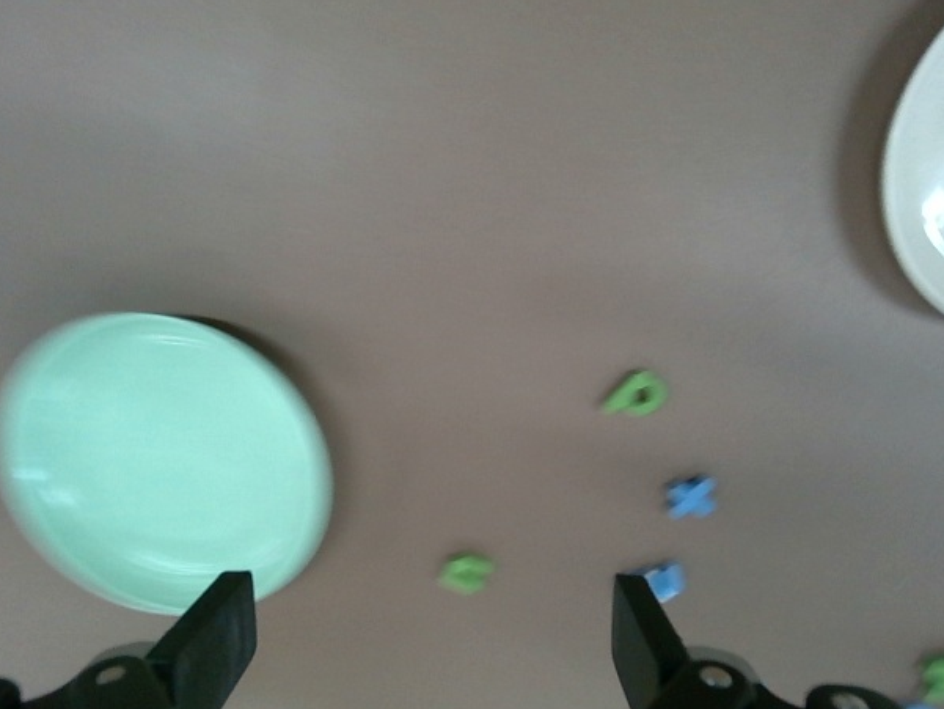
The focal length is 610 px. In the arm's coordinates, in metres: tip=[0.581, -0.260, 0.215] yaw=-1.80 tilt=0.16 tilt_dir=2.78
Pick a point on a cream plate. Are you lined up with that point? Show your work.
Cream plate: pixel (938, 167)
Where the gripper would land: (461, 392)
Offset right in the picture ≈ 0.253 m
Offset up in the picture ≈ 0.125 m
Picture right, in the arm's axes = (cos(yaw), sin(yaw)) = (cos(-1.80), sin(-1.80)) = (-0.227, -0.974)
Picture up, in the arm's axes = (-sin(yaw), cos(yaw)) = (0.974, -0.227)
Move = offset right × picture right + offset up × picture up = 0.253 × (-0.227, -0.974) + 0.125 × (0.974, -0.227) = (0.064, -0.275) m
Target = tip + move = (0.581, -0.260) + (0.064, -0.275) = (0.645, -0.535) m
Distance to move = √(0.064² + (-0.275)²) = 0.282 m
Lined up (within 0.02 m)? 0.282 ≥ 0.02, so no
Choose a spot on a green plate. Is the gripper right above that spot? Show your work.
Green plate: pixel (159, 458)
Where the gripper would land: (461, 392)
Offset right in the picture ≈ -0.196 m
Offset up in the picture ≈ -0.041 m
Picture right, in the arm's axes = (cos(yaw), sin(yaw)) = (cos(-1.80), sin(-1.80)) = (-0.227, -0.974)
Picture up, in the arm's axes = (-sin(yaw), cos(yaw)) = (0.974, -0.227)
Move = offset right × picture right + offset up × picture up = -0.196 × (-0.227, -0.974) + (-0.041) × (0.974, -0.227) = (0.005, 0.200) m
Target = tip + move = (0.581, -0.260) + (0.005, 0.200) = (0.586, -0.060) m
Distance to move = √(0.005² + 0.200²) = 0.200 m
Lined up (within 0.02 m)? 0.200 ≥ 0.02, so no
